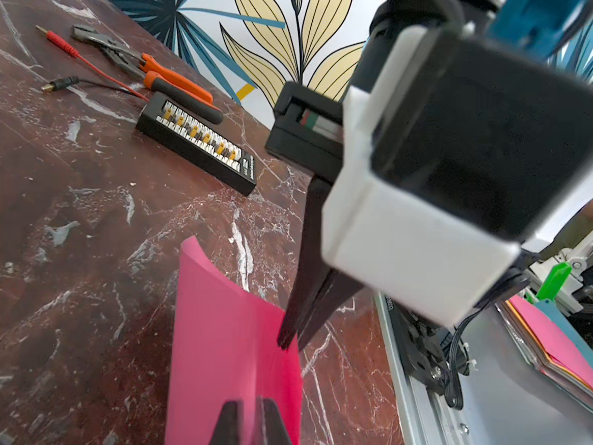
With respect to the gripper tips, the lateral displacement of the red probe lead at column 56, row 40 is 21 cm left.
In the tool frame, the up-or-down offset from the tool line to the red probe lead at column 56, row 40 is 8 cm up.
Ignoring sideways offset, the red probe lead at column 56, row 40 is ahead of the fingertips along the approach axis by 35 cm.
